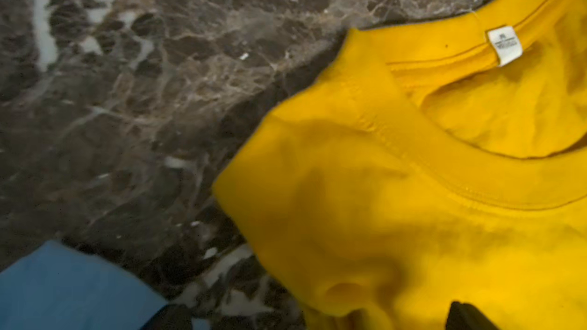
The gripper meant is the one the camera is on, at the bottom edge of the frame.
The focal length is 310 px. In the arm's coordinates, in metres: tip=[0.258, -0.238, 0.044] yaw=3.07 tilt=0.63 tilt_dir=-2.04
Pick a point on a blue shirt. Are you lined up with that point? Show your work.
Blue shirt: at (22, 328)
Where the gripper would land if it went straight down: (311, 307)
Gap right in the image: about -0.085 m
Gap up in the image: about -0.002 m
Image right, in the arm's axes = (cos(yaw), sin(yaw)) = (cos(3.07), sin(3.07)) = (-0.997, 0.072)
Image up, in the arm's axes = (-sin(yaw), cos(yaw)) = (-0.072, -0.997)
Move = gap right * image right + gap up * image up = -0.085 * (-0.997, 0.072) + (-0.002) * (-0.072, -0.997) = (0.085, -0.004) m
New position = tip + move = (0.258, -0.238) + (0.085, -0.004) = (0.343, -0.242) m
Distance to move = sqrt(0.085^2 + (-0.004)^2) = 0.085 m
Lined up (within 0.02 m)? 0.085 >= 0.02, so no
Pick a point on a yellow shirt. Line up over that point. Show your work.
Yellow shirt: at (508, 230)
Where the gripper would land if it went straight down: (311, 307)
Gap right in the image: about 0.086 m
Gap up in the image: about 0.018 m
Image right, in the arm's axes = (cos(yaw), sin(yaw)) = (cos(3.07), sin(3.07)) = (-0.997, 0.072)
Image up, in the arm's axes = (-sin(yaw), cos(yaw)) = (-0.072, -0.997)
Move = gap right * image right + gap up * image up = 0.086 * (-0.997, 0.072) + 0.018 * (-0.072, -0.997) = (-0.087, -0.012) m
New position = tip + move = (0.258, -0.238) + (-0.087, -0.012) = (0.171, -0.250) m
Distance to move = sqrt((-0.087)^2 + (-0.012)^2) = 0.088 m
Lined up before moving (within 0.02 m)? 0.088 >= 0.02, so no
